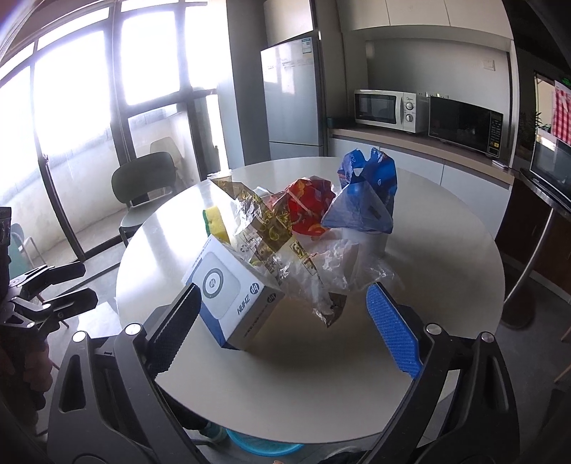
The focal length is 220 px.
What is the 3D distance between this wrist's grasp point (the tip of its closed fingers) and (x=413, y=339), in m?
0.080

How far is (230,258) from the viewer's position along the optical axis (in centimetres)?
21.7

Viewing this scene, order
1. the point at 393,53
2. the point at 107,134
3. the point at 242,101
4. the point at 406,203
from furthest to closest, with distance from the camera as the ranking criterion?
the point at 107,134 > the point at 242,101 > the point at 393,53 > the point at 406,203

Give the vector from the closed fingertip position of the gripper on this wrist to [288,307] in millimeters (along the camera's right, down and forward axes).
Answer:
(4, 56, 109)

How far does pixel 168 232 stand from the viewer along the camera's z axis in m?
0.402

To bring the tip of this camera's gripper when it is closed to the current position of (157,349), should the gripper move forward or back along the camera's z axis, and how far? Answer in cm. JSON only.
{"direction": "back", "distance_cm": 6.3}

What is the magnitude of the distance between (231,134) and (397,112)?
140.4 cm

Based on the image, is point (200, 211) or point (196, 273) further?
point (200, 211)

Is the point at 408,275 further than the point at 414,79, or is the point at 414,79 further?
the point at 414,79

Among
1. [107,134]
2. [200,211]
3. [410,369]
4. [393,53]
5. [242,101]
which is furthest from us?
[107,134]

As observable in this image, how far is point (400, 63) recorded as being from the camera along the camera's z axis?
1.105m

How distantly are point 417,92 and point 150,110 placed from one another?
2.155 m

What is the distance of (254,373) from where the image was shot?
0.170 meters

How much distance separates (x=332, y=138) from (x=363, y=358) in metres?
1.403

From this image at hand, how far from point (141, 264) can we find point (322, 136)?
1.321m

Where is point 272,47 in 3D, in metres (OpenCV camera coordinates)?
(-0.090, -1.272, 1.186)

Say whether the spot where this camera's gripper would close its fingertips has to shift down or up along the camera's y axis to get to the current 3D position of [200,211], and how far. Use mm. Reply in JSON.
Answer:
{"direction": "up", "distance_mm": 68}

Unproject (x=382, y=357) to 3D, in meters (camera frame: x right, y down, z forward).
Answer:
(0.094, 0.127, 0.168)

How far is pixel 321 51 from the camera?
3.442 ft

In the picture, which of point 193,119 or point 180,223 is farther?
point 193,119

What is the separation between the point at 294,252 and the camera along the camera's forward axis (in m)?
0.204

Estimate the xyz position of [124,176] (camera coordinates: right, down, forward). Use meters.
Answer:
(-1.122, -0.345, 1.205)

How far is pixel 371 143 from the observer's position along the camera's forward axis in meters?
1.144

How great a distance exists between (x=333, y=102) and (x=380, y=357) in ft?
4.844

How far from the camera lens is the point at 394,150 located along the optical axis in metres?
1.043

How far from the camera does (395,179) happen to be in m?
0.311

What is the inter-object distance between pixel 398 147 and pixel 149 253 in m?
1.186
